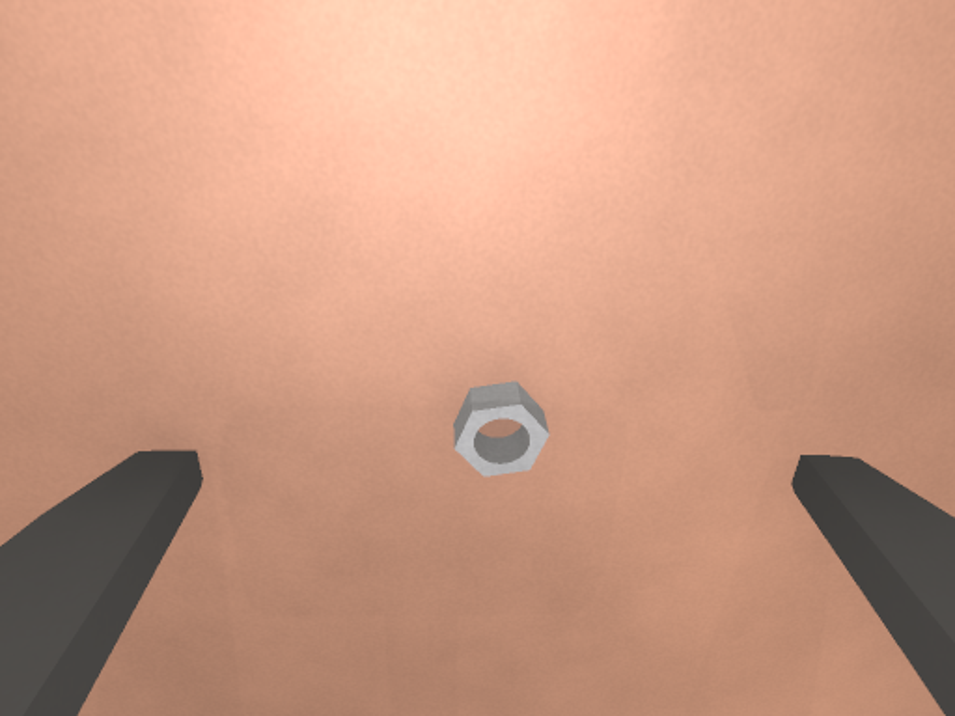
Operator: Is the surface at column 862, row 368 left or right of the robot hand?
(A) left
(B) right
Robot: B
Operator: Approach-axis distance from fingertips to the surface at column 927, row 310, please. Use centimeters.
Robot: 0.6 centimeters
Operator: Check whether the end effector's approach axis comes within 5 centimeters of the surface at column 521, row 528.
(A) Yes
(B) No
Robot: A
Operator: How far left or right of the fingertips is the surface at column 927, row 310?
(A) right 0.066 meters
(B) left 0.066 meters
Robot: A
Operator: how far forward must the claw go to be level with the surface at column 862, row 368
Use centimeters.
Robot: 0.7 centimeters
